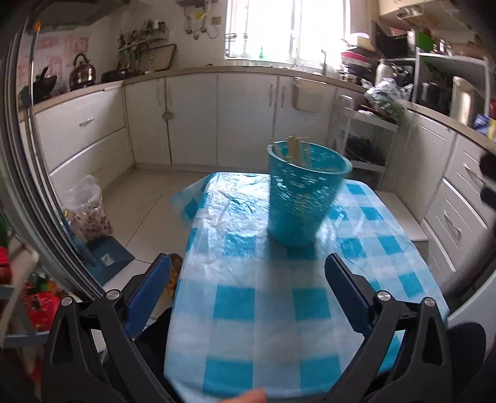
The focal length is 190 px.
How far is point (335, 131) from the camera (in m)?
1.092
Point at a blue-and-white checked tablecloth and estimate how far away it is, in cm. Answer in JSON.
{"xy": [273, 310], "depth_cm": 23.2}
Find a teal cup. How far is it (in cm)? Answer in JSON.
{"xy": [304, 198], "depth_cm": 26.6}
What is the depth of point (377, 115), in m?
0.793
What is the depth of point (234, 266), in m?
0.290
